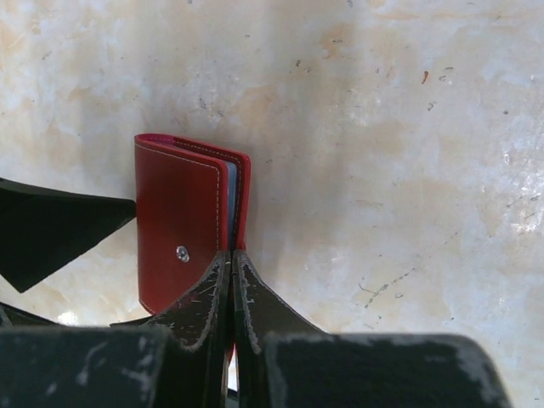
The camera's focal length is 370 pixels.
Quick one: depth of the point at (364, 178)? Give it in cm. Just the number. 17.5
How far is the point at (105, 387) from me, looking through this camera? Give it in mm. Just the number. 29
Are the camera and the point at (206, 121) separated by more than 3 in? Yep.
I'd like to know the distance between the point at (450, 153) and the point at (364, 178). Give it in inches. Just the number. 1.4
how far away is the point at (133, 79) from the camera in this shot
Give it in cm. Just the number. 20.2
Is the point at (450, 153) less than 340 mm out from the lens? Yep.
